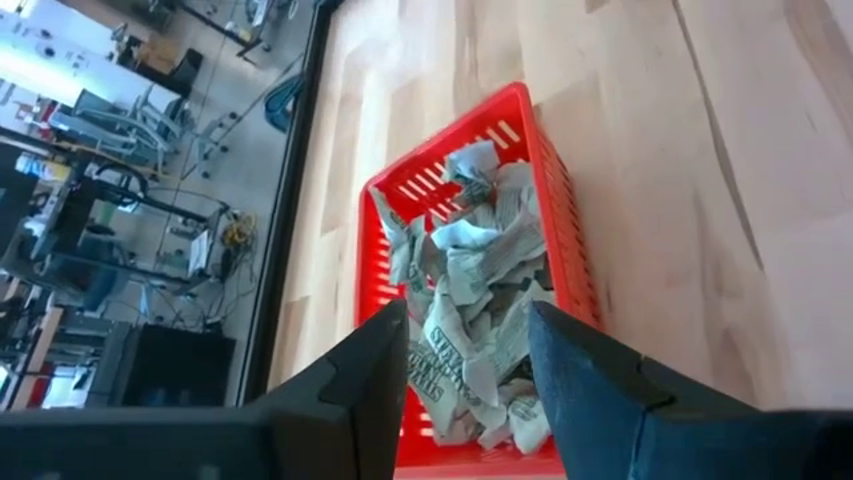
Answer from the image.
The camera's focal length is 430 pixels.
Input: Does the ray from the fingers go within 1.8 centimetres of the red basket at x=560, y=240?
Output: No.
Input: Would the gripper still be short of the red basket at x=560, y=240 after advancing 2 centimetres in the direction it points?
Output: Yes.
